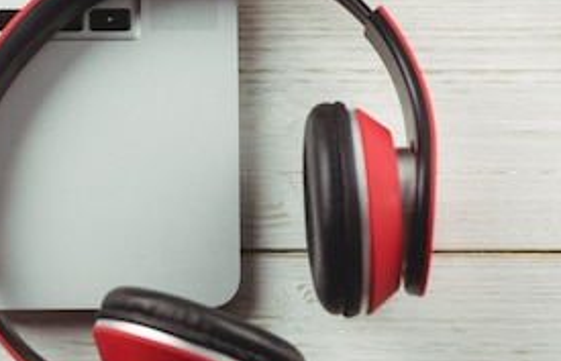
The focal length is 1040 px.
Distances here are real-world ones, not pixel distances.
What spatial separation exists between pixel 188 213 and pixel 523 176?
0.64ft

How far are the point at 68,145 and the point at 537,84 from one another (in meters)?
0.27

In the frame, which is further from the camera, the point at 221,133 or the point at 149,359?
the point at 221,133

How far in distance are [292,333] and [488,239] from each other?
0.12 metres

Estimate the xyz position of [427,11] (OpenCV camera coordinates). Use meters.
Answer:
(0.08, -0.10, 0.60)

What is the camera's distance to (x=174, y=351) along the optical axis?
448 millimetres

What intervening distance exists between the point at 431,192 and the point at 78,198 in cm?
18

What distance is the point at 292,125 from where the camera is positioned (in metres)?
0.59

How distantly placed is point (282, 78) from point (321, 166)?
0.13m

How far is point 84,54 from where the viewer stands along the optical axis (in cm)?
53

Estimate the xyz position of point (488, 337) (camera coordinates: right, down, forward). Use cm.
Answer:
(11, 9, 59)

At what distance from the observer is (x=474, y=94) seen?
1.97 ft

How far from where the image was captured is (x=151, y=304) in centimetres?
45

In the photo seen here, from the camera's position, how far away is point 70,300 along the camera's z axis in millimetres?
529

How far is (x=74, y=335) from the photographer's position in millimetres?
561

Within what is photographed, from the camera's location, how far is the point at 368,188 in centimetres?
46

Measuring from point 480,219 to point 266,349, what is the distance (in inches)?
7.3

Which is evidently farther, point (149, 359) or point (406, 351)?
point (406, 351)

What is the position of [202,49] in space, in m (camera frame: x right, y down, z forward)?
(-0.04, -0.07, 0.54)

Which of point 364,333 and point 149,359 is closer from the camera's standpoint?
point 149,359

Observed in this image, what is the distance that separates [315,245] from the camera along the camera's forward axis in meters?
0.50
